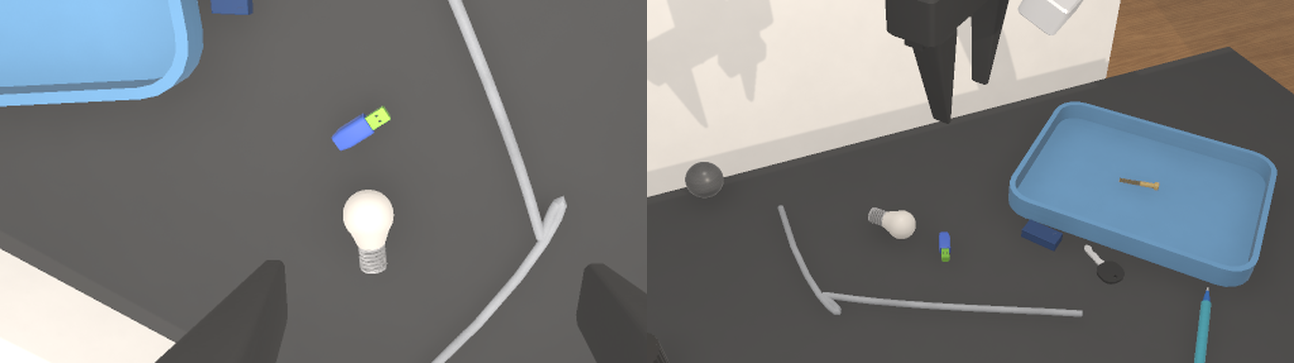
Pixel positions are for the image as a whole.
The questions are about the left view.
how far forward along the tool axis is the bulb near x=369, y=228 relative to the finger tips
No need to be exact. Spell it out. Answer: nineteen centimetres
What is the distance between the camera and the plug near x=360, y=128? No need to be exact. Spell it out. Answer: thirty-one centimetres
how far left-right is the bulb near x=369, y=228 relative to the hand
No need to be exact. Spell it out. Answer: left by two centimetres
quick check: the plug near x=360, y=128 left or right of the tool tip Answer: left
